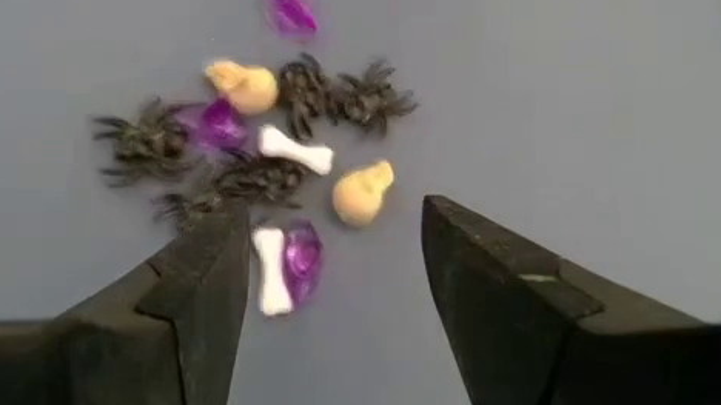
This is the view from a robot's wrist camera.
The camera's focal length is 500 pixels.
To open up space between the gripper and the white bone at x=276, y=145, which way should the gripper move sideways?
right
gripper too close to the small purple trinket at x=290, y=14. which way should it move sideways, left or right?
right
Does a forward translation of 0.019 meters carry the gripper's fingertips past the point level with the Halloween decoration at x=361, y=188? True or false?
false
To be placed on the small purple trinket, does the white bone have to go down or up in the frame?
up
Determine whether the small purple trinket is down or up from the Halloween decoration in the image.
up
